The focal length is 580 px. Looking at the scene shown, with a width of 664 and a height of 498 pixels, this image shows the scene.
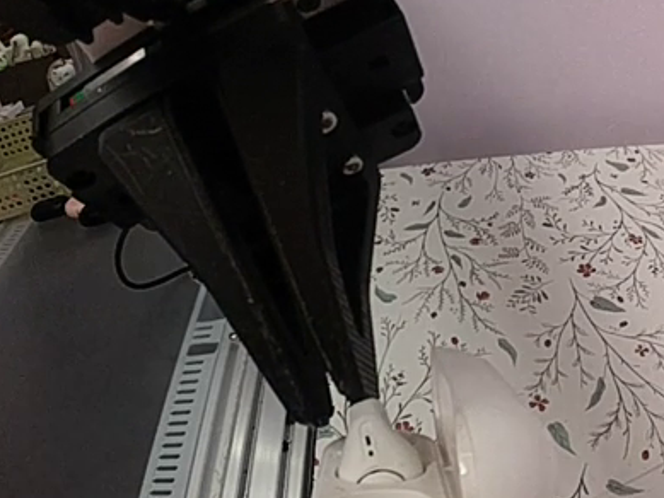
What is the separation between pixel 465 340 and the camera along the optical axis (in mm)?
471

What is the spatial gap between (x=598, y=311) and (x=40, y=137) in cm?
45.6

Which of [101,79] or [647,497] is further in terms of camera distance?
[647,497]

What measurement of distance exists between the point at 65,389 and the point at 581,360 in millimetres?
463

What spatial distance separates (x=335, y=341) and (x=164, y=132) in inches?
2.26

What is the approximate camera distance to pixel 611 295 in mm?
477

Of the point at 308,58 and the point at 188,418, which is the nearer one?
the point at 308,58

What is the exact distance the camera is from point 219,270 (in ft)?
0.383

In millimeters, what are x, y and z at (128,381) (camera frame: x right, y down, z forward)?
(-187, 119, 503)

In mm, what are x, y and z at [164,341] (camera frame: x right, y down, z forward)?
(-160, 87, 535)

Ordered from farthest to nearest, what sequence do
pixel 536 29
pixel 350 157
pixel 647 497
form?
1. pixel 536 29
2. pixel 647 497
3. pixel 350 157

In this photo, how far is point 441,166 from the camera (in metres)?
0.705

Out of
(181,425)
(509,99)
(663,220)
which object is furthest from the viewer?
(509,99)

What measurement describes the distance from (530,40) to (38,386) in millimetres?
686

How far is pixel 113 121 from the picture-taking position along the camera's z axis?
128mm

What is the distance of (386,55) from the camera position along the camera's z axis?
0.511ft

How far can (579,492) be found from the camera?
1.114 feet

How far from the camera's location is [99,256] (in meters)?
0.683

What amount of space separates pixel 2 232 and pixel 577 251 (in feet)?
2.588

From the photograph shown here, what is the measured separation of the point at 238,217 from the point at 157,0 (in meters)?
0.050

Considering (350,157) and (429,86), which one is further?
(429,86)

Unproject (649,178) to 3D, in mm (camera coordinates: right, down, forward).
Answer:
(372, -87, 612)

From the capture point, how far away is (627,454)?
35.2 centimetres
